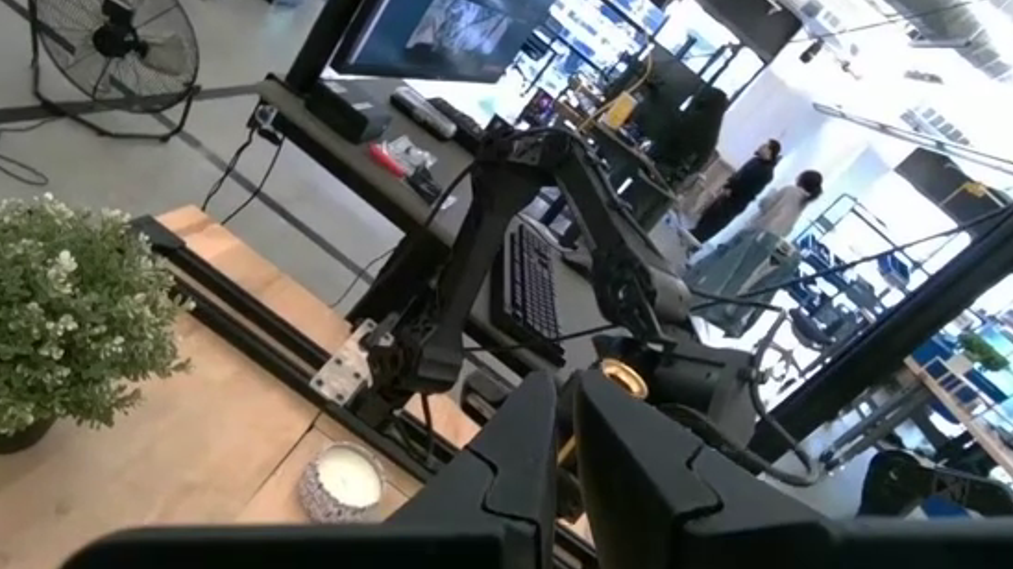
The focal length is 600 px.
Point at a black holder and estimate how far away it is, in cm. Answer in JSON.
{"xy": [74, 111], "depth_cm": 226.8}
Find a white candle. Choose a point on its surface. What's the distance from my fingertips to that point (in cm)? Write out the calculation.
Where the fingertips would meet: pixel (559, 391), depth ≈ 11.0 cm
White candle: pixel (348, 477), depth ≈ 45.5 cm
Forward = object depth - fingertip depth = 45.5 - 11.0 = 34.5 cm
Right of the fingertips ≈ -12.9 cm
Down from the fingertips ≈ 12.6 cm
Straight-line distance = √(forward² + right² + down²) = √(34.5² + (-12.9)² + 12.6²) = 38.9 cm
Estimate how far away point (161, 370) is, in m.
0.475
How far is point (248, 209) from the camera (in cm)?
249.0
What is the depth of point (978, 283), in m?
0.577
